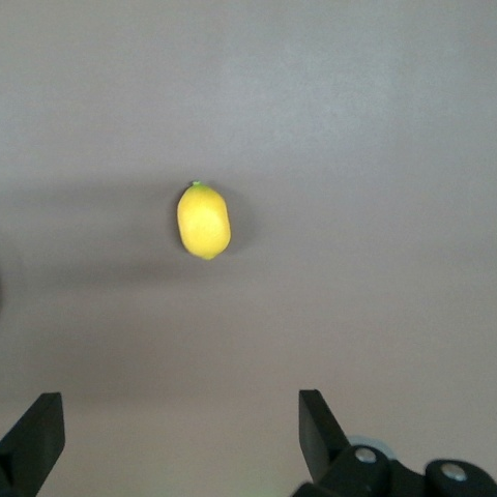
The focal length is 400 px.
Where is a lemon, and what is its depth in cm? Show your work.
Pixel: (204, 230)
Endpoints: (196, 181), (209, 259)
Apparent size = sqrt((209 - 196)^2 + (259 - 181)^2) = 79 px
Actual size ≈ 9.3 cm
Distance = focal length * actual size / apparent size = 400 * 9.3 / 79 = 47.1 cm
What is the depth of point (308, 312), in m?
0.534
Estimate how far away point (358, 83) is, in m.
0.461
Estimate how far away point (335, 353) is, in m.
0.547
